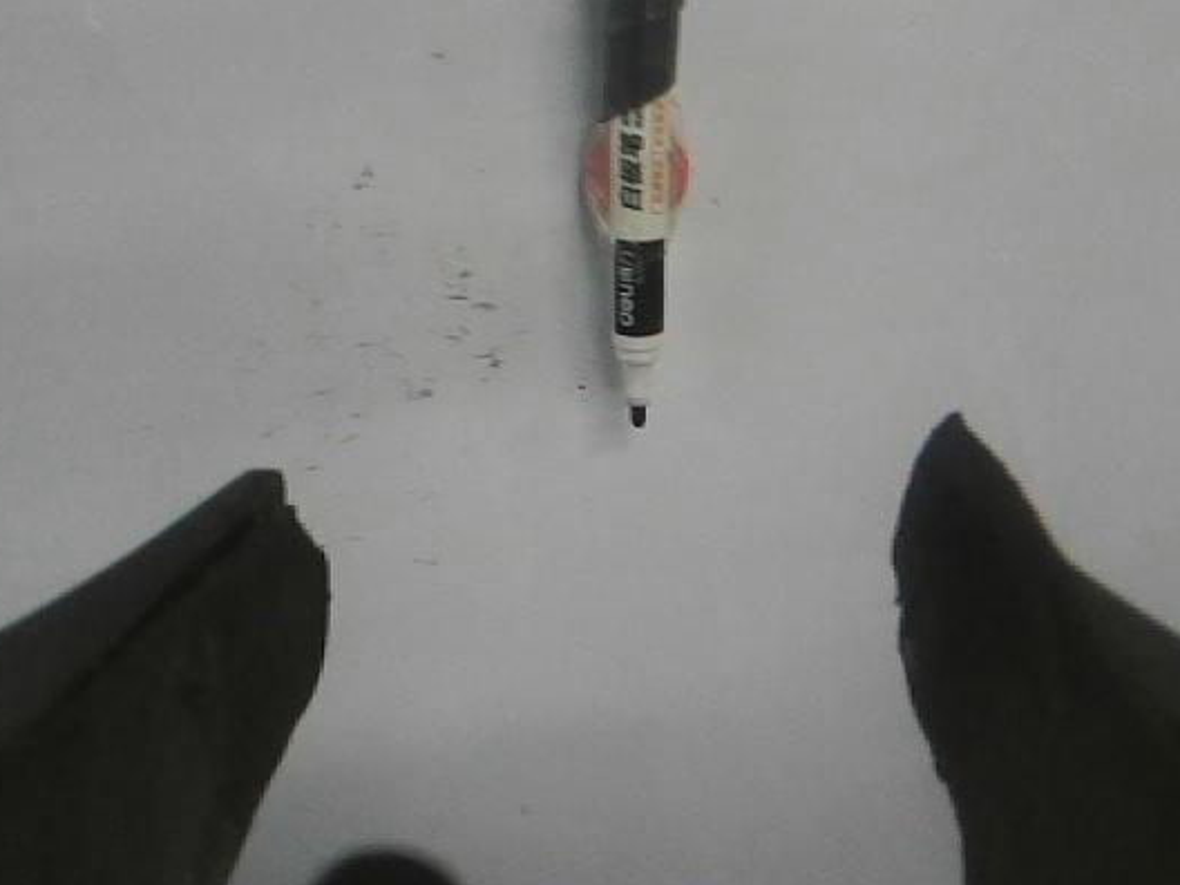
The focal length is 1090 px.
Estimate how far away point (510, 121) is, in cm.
31.0
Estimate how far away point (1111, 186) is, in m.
0.33
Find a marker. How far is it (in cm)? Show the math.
Position in the image: (638, 170)
Edge pixels: (586, 176), (687, 176)
Apparent size = 687 - 586 = 101 px
True size ≈ 2.8 cm
Distance = focal length * true size / apparent size = 1090 * 2.8 / 101 = 30.2 cm
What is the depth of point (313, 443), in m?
0.33
